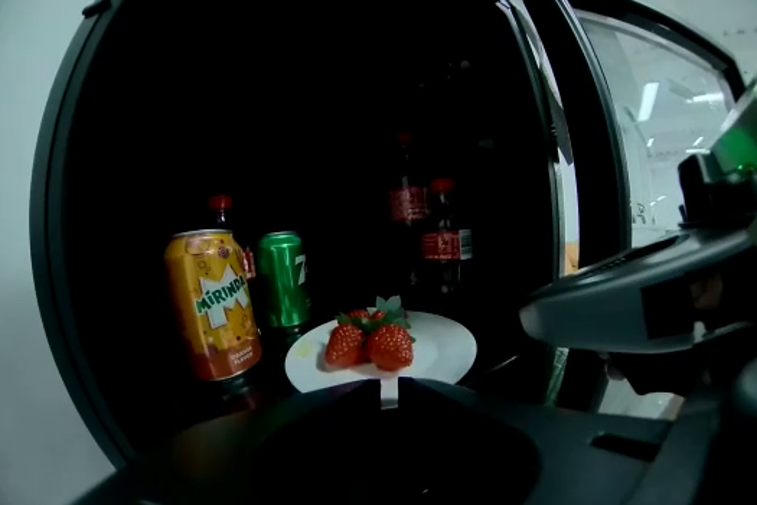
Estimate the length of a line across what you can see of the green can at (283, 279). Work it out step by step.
Real span ~ 5.0 cm
Edge pixels: (260, 282), (306, 277)
Span in pixels = sqrt((306 - 260)**2 + (282 - 277)**2) = 46 px
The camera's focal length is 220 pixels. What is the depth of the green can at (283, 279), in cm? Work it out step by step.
Depth = focal length * real span / span in pixels = 220 * 5.0 / 46 = 23.9 cm
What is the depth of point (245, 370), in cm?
13.5
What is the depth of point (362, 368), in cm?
14.2
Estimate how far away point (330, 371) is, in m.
0.14
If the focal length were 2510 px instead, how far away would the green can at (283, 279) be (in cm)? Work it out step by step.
Depth = focal length * real span / span in pixels = 2510 * 5.0 / 46 = 272.8 cm
